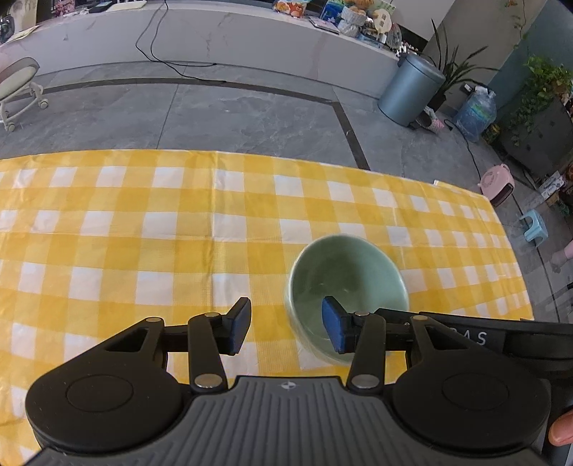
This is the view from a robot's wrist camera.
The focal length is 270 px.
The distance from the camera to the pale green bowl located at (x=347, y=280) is 8in.
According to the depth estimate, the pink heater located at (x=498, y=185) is 46in from the camera.
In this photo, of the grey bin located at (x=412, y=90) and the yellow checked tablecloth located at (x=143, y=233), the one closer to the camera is the yellow checked tablecloth.
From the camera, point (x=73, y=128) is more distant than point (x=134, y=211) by 19in.
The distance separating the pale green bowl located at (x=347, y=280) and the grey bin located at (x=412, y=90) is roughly 55in.
